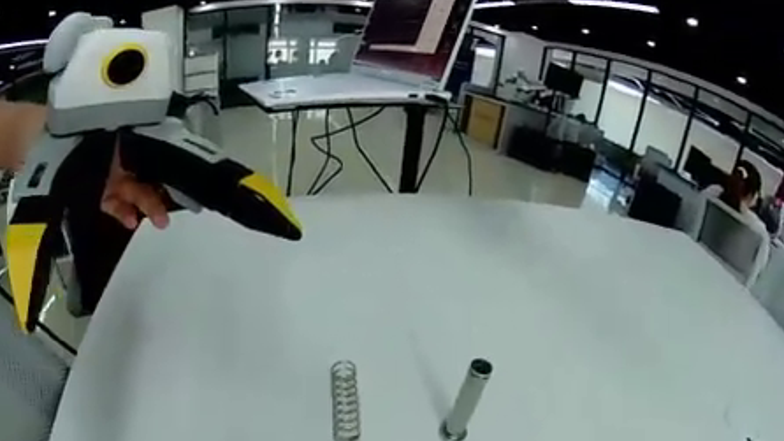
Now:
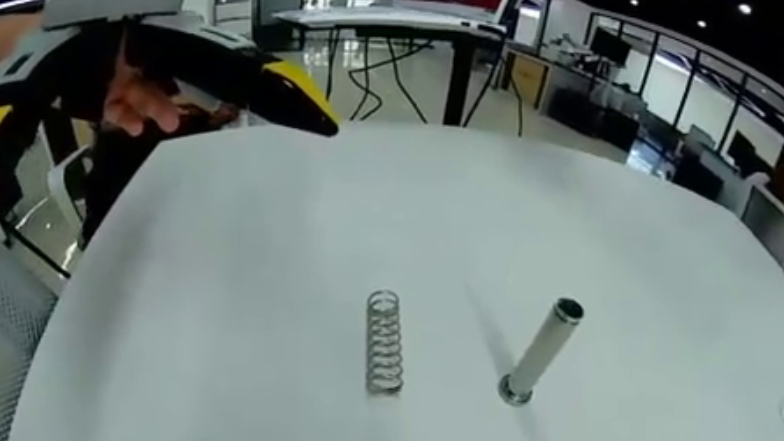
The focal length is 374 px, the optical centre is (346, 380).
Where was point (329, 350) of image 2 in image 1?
[302, 411]
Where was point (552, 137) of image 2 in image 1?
[506, 185]
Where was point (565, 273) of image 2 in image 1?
[502, 325]
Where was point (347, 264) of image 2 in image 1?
[313, 339]
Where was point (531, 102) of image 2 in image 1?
[490, 144]
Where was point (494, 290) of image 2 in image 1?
[437, 350]
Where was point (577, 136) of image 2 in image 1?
[535, 172]
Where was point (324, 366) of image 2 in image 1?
[299, 424]
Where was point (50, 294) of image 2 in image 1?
[63, 365]
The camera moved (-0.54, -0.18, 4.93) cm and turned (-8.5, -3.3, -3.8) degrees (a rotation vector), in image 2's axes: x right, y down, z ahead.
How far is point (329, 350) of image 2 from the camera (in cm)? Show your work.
Match in image 1: (302, 411)
Lens distortion: small
Corrected for the turn = (302, 411) rotated by (8.5, 3.3, 3.8) degrees = (324, 353)
Shift in x = 324 − 329 = -5 px, too small to triangulate
Depth ≈ 17.6 cm
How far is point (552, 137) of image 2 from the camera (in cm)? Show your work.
Match in image 1: (506, 185)
Lens distortion: too large to triangulate
Depth ≈ 268.8 cm
